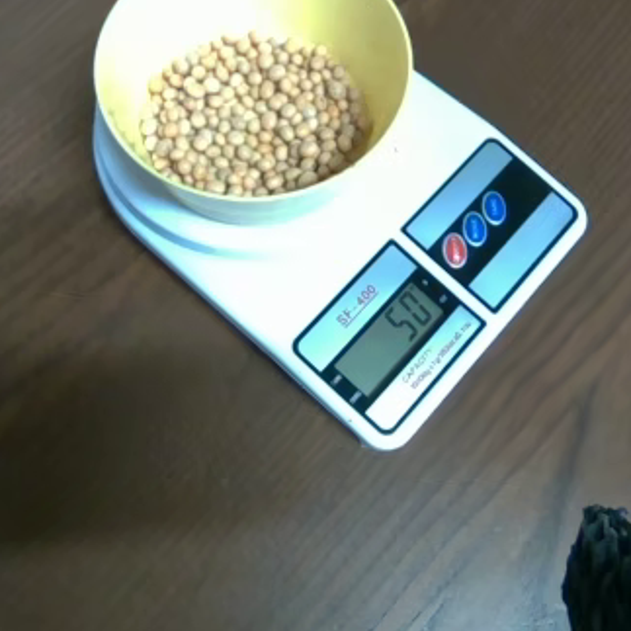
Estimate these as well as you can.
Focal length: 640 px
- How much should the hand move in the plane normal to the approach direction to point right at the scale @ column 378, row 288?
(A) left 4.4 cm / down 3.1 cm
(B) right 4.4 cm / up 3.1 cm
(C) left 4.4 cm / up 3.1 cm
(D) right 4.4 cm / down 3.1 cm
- D
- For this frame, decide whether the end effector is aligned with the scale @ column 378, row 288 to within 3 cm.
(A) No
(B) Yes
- A
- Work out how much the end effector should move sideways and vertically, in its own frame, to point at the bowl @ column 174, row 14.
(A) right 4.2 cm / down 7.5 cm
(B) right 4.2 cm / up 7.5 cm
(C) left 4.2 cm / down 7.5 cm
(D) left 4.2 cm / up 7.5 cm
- D
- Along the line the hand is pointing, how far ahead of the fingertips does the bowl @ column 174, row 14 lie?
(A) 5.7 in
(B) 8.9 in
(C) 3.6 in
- B
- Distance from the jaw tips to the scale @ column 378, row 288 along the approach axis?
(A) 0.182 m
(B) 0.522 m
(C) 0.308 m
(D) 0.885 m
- A
